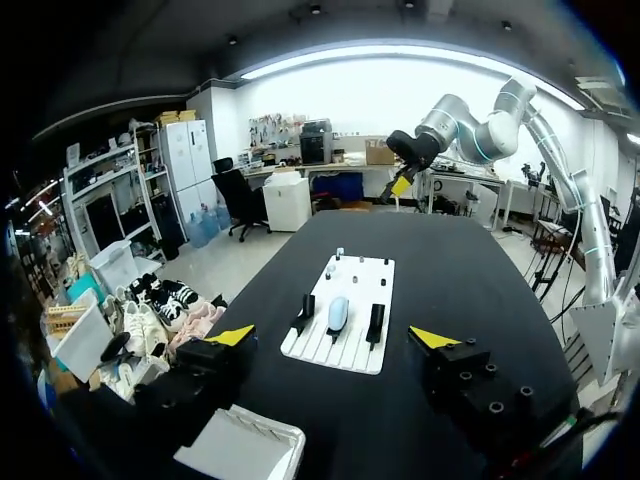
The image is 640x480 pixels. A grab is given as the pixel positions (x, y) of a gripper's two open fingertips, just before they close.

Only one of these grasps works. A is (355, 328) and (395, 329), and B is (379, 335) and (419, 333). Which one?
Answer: A

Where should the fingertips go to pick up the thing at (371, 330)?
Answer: [[361, 329], [387, 333]]

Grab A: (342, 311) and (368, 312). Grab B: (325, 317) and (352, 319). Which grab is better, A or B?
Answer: B

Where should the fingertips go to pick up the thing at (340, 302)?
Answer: [[324, 318], [352, 322]]

